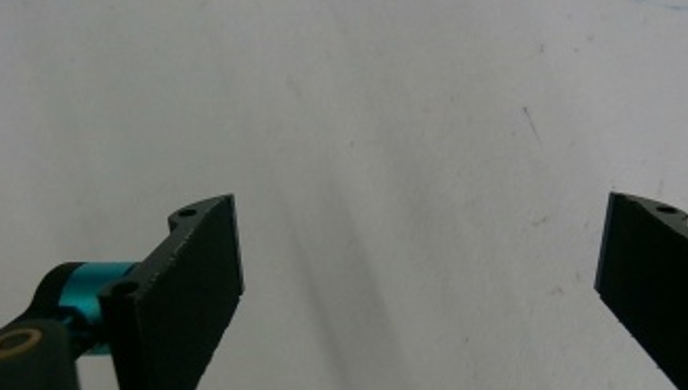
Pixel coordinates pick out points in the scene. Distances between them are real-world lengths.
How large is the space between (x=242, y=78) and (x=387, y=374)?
12.5 centimetres

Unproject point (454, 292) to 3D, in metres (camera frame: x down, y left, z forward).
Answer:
(0.037, -0.042, 0.172)

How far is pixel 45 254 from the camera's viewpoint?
0.171m

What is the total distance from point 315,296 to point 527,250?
83 mm

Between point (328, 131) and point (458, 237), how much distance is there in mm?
65

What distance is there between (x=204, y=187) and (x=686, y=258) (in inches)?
5.88

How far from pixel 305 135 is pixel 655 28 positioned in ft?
0.508

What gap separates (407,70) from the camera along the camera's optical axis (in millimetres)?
180

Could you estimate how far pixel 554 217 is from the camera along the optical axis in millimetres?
175

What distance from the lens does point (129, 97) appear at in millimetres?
177

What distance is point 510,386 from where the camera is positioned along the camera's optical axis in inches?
6.62

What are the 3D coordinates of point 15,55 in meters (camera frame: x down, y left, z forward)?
(-0.053, 0.123, 0.178)

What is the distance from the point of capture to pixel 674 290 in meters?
0.077

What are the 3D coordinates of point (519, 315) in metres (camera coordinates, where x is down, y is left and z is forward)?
(0.046, -0.067, 0.171)

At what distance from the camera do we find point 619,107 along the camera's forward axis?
0.592 ft

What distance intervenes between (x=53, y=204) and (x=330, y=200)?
0.101 m

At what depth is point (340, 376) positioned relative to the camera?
16.8 cm

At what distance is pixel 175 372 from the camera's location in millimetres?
72
